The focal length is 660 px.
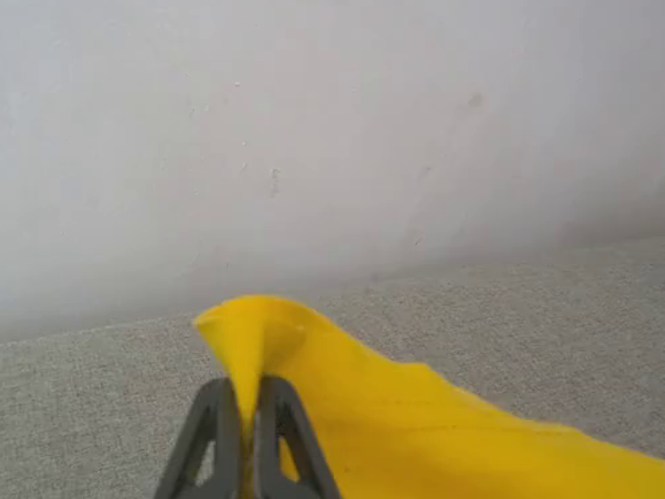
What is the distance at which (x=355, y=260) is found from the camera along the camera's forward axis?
462 mm

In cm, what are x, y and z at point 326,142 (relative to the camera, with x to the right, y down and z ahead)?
(-0.5, -6.1, 39.1)

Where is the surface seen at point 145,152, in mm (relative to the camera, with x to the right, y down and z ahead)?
(-101, -52, 353)

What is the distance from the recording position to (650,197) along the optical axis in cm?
52.7

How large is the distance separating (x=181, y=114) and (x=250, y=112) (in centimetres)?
3.7

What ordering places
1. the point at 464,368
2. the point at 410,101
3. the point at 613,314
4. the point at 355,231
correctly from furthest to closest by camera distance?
the point at 355,231, the point at 410,101, the point at 613,314, the point at 464,368

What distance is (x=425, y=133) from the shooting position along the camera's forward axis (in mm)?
411

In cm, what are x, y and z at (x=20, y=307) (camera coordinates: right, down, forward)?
(-19.3, 3.6, 39.0)

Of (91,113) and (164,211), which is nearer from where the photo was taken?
(91,113)

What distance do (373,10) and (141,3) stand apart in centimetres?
11.5

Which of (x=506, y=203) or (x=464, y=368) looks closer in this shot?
(x=464, y=368)

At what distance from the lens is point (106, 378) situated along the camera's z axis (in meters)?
0.273

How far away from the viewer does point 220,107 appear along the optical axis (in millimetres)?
350

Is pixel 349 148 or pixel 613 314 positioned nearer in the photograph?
pixel 613 314

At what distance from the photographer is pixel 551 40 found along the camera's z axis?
39.7cm

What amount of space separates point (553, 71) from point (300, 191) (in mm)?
165

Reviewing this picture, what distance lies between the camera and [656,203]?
1.751ft

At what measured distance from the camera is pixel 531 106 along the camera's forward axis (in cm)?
42.5

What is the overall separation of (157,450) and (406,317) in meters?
0.138

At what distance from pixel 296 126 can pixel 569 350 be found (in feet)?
0.605

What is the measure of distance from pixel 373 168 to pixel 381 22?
94mm

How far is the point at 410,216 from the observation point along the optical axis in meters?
0.454

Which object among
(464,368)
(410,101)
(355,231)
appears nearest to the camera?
(464,368)
